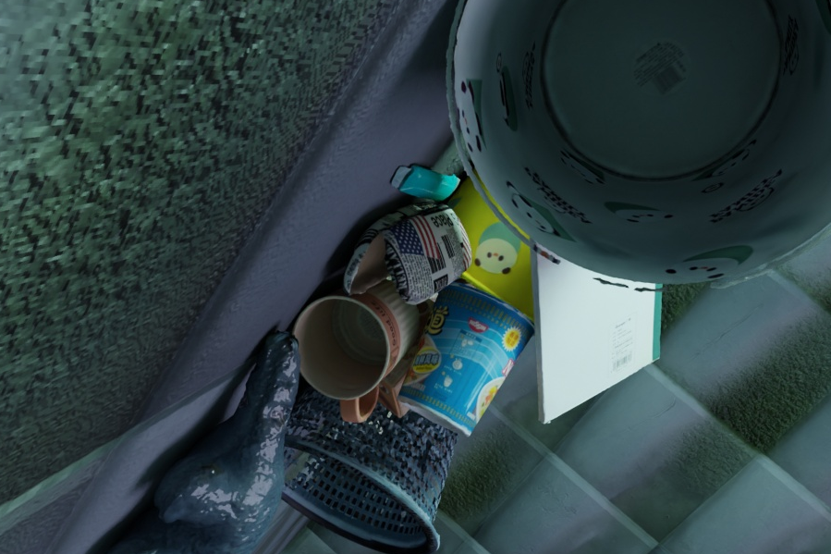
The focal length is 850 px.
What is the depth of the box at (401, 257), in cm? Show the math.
Opposite edges: (348, 262), (472, 262)
Real span across the view ≈ 10.0 cm
Span in pixels = 472 − 348 = 124 px
Depth = focal length × real span / span in pixels = 850 × 10.0 / 124 = 68.5 cm
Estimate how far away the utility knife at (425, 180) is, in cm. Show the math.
Opposite edges: (393, 174), (455, 190)
Real span across the view ≈ 5.2 cm
Span in pixels = √((455 − 393)² + (190 − 174)²) = 64 px
Depth = focal length × real span / span in pixels = 850 × 5.2 / 64 = 69.1 cm
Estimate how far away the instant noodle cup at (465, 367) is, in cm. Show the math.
Opposite edges: (494, 296), (432, 420)
Real span across the view ≈ 12.0 cm
Span in pixels = √((494 − 432)² + (420 − 296)²) = 139 px
Depth = focal length × real span / span in pixels = 850 × 12.0 / 139 = 73.4 cm
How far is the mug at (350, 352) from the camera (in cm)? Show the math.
Opposite edges: (360, 293), (359, 422)
Real span across the view ≈ 10.9 cm
Span in pixels = √((360 − 359)² + (422 − 293)²) = 129 px
Depth = focal length × real span / span in pixels = 850 × 10.9 / 129 = 71.8 cm
